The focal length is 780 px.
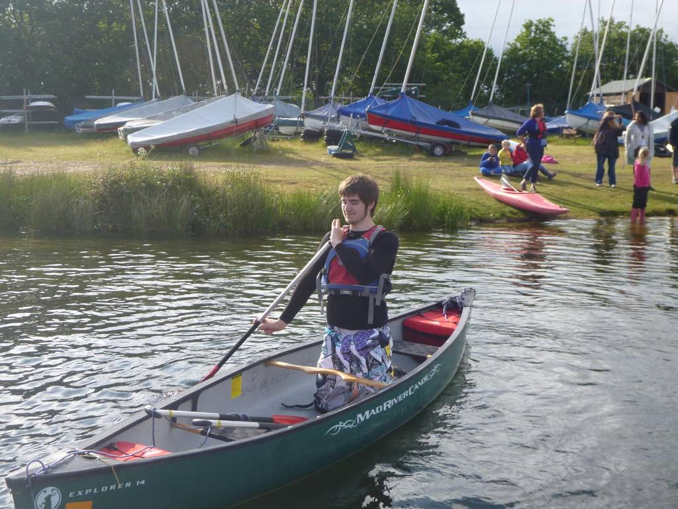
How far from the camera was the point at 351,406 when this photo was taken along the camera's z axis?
5898 millimetres

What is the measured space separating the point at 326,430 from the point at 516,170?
17106 mm

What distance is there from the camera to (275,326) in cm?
619

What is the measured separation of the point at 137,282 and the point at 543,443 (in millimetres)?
7482

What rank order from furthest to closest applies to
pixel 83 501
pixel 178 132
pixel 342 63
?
pixel 342 63 → pixel 178 132 → pixel 83 501

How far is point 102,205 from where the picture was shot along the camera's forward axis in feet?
55.4

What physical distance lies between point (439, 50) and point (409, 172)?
131 feet

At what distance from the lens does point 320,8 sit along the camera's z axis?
44.6 m

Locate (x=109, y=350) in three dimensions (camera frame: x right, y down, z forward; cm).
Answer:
(-256, 107, 868)

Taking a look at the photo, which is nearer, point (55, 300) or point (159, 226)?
point (55, 300)

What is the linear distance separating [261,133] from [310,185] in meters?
8.88

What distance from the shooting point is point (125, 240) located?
16047 mm

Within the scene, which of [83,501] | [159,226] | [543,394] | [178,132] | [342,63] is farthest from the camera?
[342,63]

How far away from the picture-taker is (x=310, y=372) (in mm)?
6320

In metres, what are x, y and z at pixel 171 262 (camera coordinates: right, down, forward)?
(-2.98, 0.14, 13.84)

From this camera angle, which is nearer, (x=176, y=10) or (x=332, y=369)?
(x=332, y=369)

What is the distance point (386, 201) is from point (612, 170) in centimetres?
734

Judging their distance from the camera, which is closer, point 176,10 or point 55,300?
point 55,300

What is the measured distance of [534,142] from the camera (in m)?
19.7

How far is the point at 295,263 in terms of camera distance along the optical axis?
13.6 meters

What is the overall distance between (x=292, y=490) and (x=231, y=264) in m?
8.21

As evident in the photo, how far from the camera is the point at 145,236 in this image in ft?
54.6

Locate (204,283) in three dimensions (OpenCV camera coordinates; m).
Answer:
(-2.09, 0.46, 12.12)
